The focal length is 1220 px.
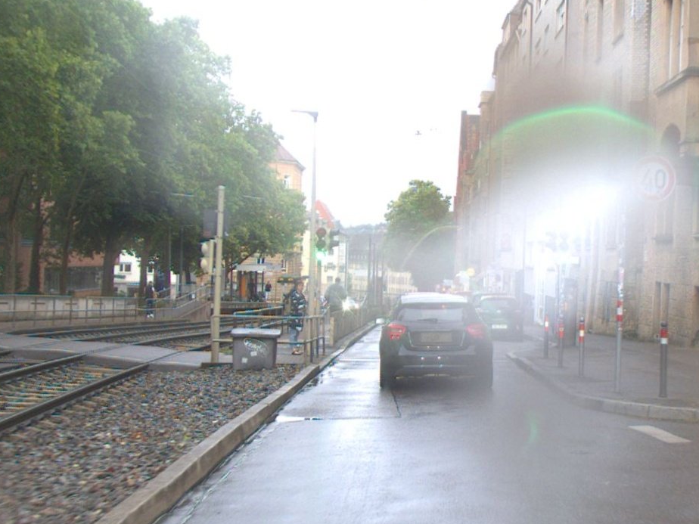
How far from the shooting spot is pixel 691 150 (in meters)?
25.9

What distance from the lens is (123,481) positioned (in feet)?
31.1

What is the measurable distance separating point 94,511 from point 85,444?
4.03 m

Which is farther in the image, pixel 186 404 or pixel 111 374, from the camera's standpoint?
pixel 111 374

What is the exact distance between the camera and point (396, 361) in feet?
59.6

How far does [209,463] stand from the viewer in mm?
9951

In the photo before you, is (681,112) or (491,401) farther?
(681,112)

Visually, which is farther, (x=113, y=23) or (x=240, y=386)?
(x=113, y=23)

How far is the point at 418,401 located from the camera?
56.4ft

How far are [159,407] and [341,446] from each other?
4691mm

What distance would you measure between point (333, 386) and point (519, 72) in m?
57.3

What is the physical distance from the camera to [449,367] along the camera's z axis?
58.7 ft

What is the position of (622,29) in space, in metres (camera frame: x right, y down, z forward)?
(9.13, -7.43, 40.38)

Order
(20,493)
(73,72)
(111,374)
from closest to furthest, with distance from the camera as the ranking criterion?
(20,493) < (111,374) < (73,72)

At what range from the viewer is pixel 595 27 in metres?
46.1

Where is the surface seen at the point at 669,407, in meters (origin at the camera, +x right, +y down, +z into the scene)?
(3.65, 1.58, 13.69)

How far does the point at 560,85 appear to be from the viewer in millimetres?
55409

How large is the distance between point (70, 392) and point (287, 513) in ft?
37.5

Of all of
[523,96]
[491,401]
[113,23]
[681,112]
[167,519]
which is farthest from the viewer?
[523,96]

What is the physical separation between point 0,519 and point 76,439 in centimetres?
398

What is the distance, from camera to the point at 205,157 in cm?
7059

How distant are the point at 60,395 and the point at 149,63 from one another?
39.9m

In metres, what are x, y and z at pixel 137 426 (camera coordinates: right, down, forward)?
(-2.44, 1.80, 14.31)
